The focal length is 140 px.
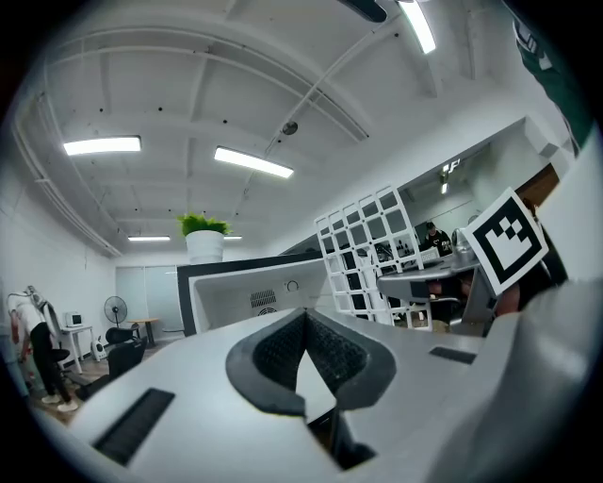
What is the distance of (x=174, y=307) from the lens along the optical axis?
3366mm

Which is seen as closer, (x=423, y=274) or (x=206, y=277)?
(x=423, y=274)

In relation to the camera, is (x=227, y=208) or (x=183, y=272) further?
(x=227, y=208)

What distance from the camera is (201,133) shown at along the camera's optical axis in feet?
5.837

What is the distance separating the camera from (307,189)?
12.287 feet

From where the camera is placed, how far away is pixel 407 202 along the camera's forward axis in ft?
14.181

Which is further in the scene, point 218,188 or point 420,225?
point 420,225

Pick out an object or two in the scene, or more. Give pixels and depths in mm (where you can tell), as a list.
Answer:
- shelf (363,250)
- fridge (246,293): 444 mm

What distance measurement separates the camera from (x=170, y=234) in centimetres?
405.6

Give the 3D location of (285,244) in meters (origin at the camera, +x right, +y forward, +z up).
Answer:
(-0.518, 4.758, -0.198)

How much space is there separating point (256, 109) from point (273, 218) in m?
3.704

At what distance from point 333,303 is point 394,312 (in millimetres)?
274

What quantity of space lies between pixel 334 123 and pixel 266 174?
1872 millimetres

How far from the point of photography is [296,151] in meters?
2.764

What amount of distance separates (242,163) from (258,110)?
0.988 m

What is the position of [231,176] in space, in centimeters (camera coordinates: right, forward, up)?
(-163.7, 298.2, 145.4)

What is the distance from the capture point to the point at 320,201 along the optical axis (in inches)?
136.11

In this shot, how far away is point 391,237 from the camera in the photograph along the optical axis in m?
0.172
